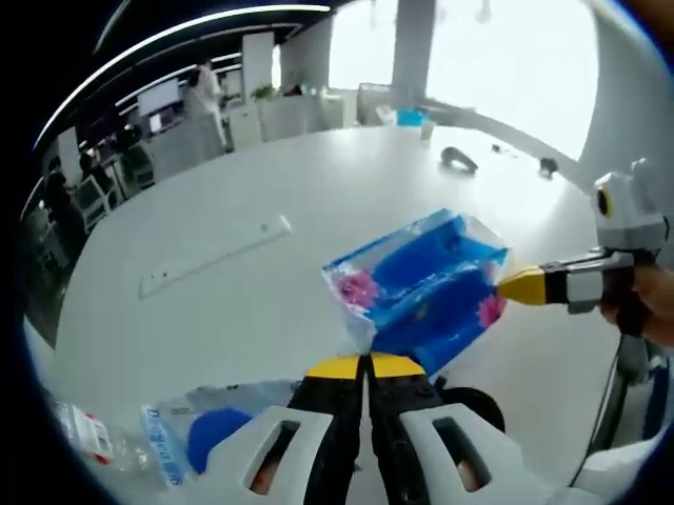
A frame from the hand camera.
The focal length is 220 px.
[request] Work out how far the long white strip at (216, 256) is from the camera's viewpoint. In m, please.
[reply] 0.303 m
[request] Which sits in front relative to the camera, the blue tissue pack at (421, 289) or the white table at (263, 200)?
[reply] the blue tissue pack
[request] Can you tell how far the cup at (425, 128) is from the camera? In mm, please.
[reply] 838 mm
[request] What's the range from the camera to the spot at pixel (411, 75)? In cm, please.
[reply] 190.4 cm
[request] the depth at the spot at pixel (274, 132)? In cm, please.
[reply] 110.3 cm
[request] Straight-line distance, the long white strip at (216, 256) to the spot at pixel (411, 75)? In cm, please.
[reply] 279.8 cm
